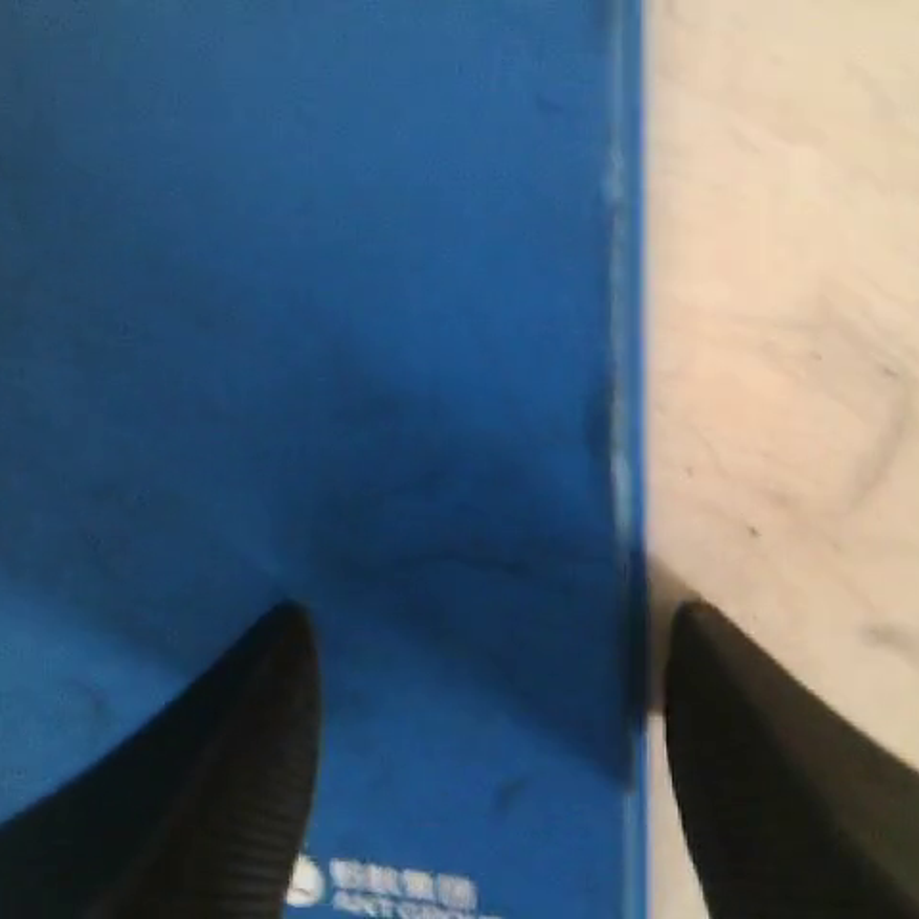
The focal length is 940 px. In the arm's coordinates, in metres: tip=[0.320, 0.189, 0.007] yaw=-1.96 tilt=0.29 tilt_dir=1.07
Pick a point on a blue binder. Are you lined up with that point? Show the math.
Blue binder: pixel (366, 537)
Where the gripper would land: (495, 666)
Error right in the picture ~ -0.016 m
Error up in the picture ~ 0.016 m
Picture right, in the arm's axes = (cos(yaw), sin(yaw)) = (cos(-1.96), sin(-1.96)) = (-0.379, -0.925)
Picture up, in the arm's axes = (-sin(yaw), cos(yaw)) = (0.925, -0.379)
Move = error right * picture right + error up * picture up = -0.016 * (-0.379, -0.925) + 0.016 * (0.925, -0.379) = (0.021, 0.009) m
Goal = tip + move = (0.320, 0.189) + (0.021, 0.009) = (0.341, 0.198) m
Distance to move = sqrt(0.021**2 + 0.009**2) = 0.023 m
Lined up (within 0.02 m)? 0.023 >= 0.02, so no
